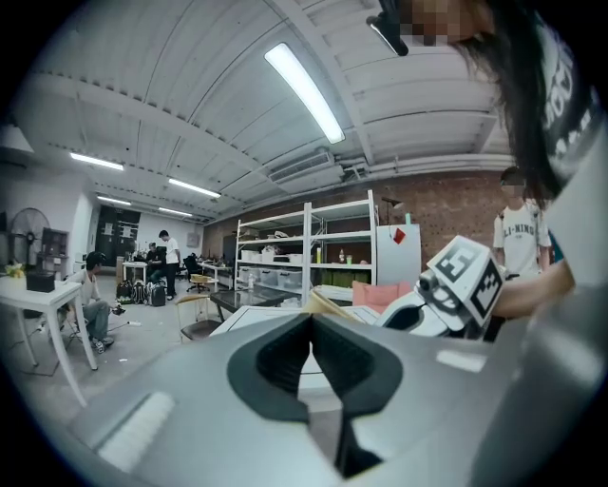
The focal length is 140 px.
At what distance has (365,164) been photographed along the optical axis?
2100 millimetres

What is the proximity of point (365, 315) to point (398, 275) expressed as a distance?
3.725ft

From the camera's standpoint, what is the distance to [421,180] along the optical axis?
6.487 ft

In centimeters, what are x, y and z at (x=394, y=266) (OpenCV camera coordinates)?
(106.6, 27.8, 160.0)

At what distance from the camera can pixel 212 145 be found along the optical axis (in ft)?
5.754

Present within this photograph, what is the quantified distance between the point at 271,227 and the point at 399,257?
288.8cm

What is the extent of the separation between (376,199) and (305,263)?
170.4cm

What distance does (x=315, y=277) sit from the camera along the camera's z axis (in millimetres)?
2651

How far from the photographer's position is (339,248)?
260.2cm

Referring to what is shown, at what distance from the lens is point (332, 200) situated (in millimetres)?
2856

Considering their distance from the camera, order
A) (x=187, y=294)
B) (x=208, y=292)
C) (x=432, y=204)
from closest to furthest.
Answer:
(x=432, y=204)
(x=187, y=294)
(x=208, y=292)

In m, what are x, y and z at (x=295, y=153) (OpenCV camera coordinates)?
(-0.214, -1.623, 2.319)

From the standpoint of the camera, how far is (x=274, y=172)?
2.830 meters

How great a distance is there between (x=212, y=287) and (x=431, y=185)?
6180 millimetres

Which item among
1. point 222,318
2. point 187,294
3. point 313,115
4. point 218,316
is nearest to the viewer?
point 313,115

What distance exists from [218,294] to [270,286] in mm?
1114

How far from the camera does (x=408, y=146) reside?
6.103 ft

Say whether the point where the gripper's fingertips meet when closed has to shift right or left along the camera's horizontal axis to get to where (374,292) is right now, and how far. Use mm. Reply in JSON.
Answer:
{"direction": "right", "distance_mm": 697}

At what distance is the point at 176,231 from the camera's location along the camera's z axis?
178.17 inches

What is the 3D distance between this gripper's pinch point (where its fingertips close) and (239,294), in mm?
1782

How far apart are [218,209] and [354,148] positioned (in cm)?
529.7

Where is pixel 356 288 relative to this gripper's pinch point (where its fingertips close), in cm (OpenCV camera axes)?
(51.0, 41.9, 133.5)

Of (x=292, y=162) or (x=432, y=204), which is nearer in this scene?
(x=432, y=204)

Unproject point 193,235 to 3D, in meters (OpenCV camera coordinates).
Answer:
(-4.735, -0.364, 5.020)

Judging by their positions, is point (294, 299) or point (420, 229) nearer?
point (420, 229)

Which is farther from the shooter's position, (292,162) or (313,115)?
(292,162)

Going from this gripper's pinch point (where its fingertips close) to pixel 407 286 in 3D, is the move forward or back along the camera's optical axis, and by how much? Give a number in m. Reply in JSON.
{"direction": "forward", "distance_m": 1.207}
